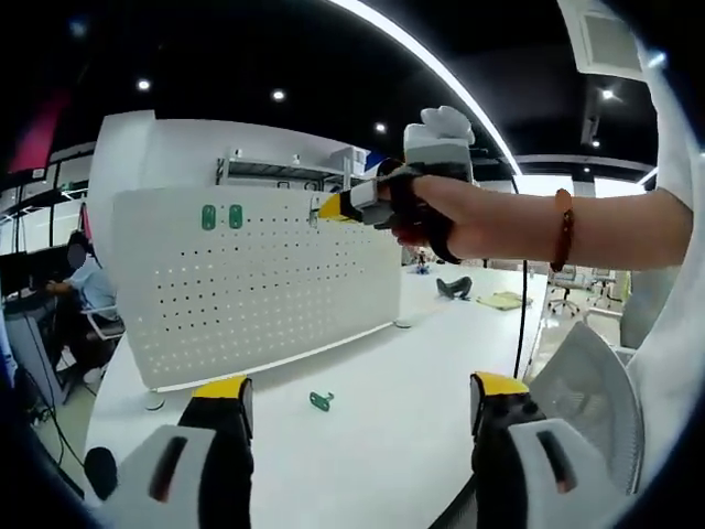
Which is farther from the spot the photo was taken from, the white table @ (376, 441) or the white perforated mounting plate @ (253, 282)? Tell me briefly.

The white perforated mounting plate, by depth.

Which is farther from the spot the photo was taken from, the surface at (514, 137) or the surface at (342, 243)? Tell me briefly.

The surface at (514, 137), by depth.

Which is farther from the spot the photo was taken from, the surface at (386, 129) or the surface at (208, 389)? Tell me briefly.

The surface at (386, 129), by depth.

